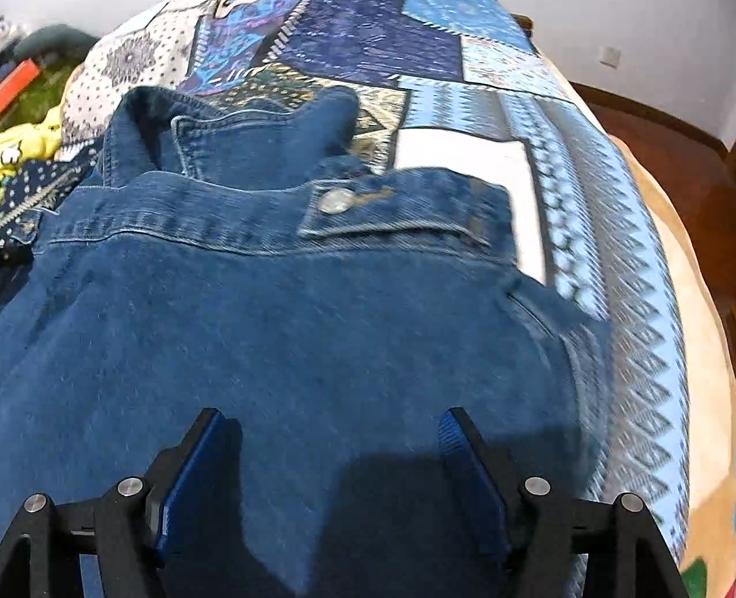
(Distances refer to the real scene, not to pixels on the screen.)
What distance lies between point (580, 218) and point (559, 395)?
114mm

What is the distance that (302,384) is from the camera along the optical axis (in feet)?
0.39

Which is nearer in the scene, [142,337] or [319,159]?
[142,337]

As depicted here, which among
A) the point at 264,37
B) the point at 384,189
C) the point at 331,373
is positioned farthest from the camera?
the point at 264,37

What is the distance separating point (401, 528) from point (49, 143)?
0.67 metres

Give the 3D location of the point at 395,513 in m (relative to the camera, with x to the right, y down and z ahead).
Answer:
(0.010, 0.065, 0.094)

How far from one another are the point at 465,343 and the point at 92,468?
15.2cm

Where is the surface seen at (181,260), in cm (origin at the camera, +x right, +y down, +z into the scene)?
(-8.6, -1.9, 15.0)

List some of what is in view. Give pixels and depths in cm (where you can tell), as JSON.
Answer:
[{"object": "blue denim jacket", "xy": [255, 313], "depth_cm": 13.6}, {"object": "metal button", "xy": [338, 200], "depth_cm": 15.7}, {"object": "patchwork bedspread", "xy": [571, 136], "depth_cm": 22.1}, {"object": "wooden floor", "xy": [687, 175]}]

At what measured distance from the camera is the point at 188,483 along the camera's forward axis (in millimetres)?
71

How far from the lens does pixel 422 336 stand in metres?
0.13

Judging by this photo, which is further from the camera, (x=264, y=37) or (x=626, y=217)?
(x=264, y=37)

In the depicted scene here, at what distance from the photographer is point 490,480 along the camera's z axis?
7.3cm

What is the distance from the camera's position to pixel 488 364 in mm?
121

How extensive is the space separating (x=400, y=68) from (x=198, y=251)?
1.000ft

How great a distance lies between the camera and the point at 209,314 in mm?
137

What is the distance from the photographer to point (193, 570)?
0.08 meters

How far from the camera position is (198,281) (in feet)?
0.48
